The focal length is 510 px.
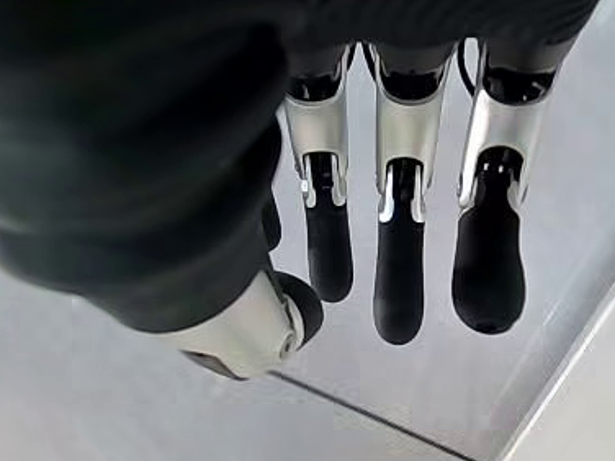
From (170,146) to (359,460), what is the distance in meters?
0.747

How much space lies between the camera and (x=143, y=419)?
2.555ft

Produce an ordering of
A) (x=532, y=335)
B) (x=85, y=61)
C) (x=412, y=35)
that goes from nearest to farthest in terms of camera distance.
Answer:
1. (x=85, y=61)
2. (x=412, y=35)
3. (x=532, y=335)

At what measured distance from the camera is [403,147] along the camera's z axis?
15.2cm

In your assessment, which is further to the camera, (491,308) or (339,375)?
(339,375)

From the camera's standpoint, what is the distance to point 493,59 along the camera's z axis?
114 millimetres

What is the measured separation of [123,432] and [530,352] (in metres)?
0.605

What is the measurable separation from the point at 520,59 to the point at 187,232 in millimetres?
80

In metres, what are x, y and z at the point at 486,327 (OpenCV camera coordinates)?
(0.041, 0.022, 0.114)

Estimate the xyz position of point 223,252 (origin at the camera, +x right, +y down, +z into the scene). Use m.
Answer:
(-0.012, 0.003, 0.079)

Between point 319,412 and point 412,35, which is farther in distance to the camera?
point 319,412

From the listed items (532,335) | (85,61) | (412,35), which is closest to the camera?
(85,61)

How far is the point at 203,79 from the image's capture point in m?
0.064

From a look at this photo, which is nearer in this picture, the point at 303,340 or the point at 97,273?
the point at 97,273

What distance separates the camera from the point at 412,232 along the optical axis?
0.152m

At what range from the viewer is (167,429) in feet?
2.533

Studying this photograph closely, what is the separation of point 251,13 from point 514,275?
83 millimetres

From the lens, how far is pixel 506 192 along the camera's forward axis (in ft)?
0.399

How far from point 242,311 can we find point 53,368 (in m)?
0.818

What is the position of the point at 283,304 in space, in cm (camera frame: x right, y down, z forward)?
(-0.5, 1.5, 10.4)

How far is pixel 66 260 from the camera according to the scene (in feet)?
0.237

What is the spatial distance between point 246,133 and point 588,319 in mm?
575

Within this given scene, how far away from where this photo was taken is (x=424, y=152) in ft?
0.502
